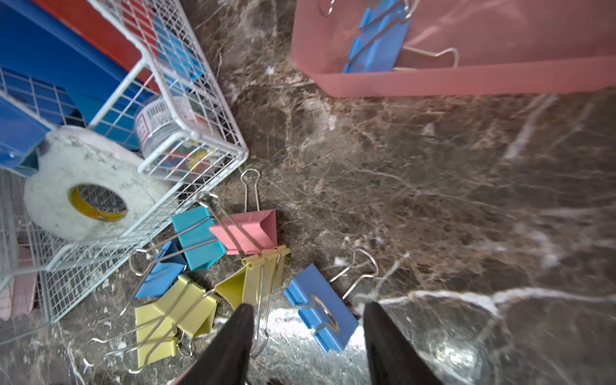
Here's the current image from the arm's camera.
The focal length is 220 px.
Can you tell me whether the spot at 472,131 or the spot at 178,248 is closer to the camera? Of the spot at 472,131 and the spot at 178,248, the camera is closer to the spot at 472,131.
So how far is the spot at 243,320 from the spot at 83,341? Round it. The spot at 243,320 and the spot at 83,341 are 37 cm apart.
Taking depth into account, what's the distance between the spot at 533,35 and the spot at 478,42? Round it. The vector from the spot at 533,35 to the spot at 478,42 has a length of 3 cm.
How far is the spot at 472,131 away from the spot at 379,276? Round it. Between the spot at 472,131 and the spot at 379,276, the distance is 11 cm.
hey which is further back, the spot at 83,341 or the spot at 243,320 Between the spot at 83,341 and the spot at 243,320, the one lying at greater depth is the spot at 83,341.
